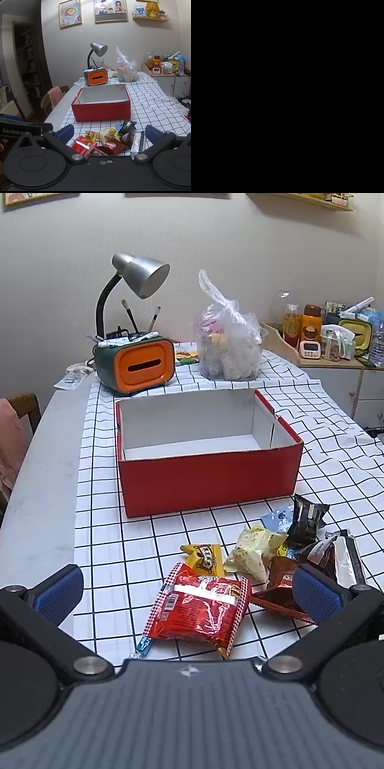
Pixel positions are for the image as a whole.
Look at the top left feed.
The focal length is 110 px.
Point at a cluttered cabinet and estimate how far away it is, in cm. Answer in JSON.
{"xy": [168, 75], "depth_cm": 101.3}
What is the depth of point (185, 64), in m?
1.133
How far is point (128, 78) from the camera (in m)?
0.944
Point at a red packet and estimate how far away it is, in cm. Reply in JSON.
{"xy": [83, 145], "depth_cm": 34.5}
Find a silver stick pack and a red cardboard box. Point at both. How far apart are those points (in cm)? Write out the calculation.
Silver stick pack: pixel (137, 142), depth ~ 36.7 cm
Red cardboard box: pixel (102, 109), depth ~ 49.5 cm
Offset across the image ~ 17.2 cm
Depth offset = 49.5 - 36.7 = 12.8 cm
Distance = sqrt(offset across the image**2 + depth offset**2) = sqrt(17.2**2 + 12.8**2) = 21.4 cm
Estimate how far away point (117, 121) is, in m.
0.521
